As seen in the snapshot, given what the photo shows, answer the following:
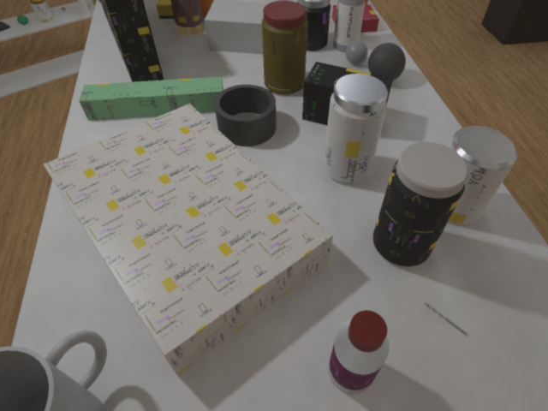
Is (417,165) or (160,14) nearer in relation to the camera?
(417,165)

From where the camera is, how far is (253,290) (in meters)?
0.39

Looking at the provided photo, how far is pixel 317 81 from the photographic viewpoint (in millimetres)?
588

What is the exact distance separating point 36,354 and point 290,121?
46.6 cm

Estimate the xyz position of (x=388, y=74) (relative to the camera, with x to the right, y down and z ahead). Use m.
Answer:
(0.200, -0.228, 0.675)

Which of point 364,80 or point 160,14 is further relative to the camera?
point 160,14

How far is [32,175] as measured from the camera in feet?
5.39

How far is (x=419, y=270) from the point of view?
460mm

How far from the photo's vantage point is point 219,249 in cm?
42.0

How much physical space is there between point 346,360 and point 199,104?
0.47m

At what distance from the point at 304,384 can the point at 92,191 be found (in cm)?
32.0

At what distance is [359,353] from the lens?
0.31m

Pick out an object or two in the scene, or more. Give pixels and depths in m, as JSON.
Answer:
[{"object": "mug", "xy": [24, 379], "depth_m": 0.344}, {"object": "jar", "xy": [284, 46], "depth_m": 0.614}]

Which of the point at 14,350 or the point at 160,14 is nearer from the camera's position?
the point at 14,350

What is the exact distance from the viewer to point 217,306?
1.244 feet

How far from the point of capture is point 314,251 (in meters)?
0.42

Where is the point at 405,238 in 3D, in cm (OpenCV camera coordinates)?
(14.3, 3.6, 41.8)

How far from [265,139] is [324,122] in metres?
0.10
